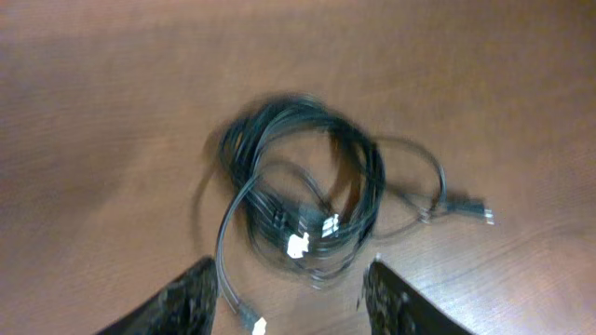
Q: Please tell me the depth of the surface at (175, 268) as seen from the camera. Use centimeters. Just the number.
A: 19.8
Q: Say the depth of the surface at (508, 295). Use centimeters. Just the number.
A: 25.8
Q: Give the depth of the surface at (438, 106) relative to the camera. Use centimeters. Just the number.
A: 28.4
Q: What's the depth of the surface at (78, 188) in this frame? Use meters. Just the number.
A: 0.194
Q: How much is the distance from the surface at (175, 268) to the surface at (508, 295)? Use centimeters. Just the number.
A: 27.3
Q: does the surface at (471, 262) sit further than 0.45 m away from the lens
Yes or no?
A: no
